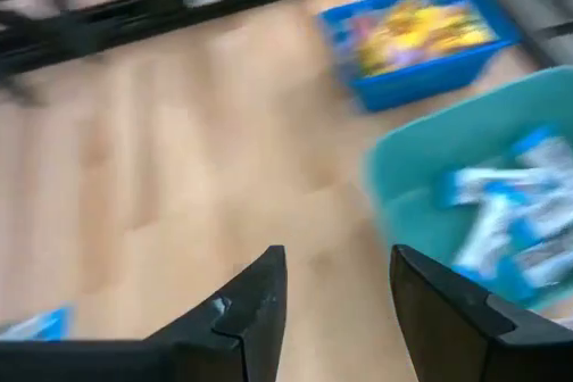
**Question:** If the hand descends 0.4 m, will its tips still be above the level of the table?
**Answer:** No

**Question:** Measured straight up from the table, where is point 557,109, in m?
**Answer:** Its height is 0.046 m.

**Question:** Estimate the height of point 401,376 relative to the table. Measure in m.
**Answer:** Its height is 0.000 m.

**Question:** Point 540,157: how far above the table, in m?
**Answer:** It's 0.021 m up.

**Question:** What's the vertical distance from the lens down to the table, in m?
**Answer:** The camera is at 0.288 m.

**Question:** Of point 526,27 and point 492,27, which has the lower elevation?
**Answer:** It's point 526,27.

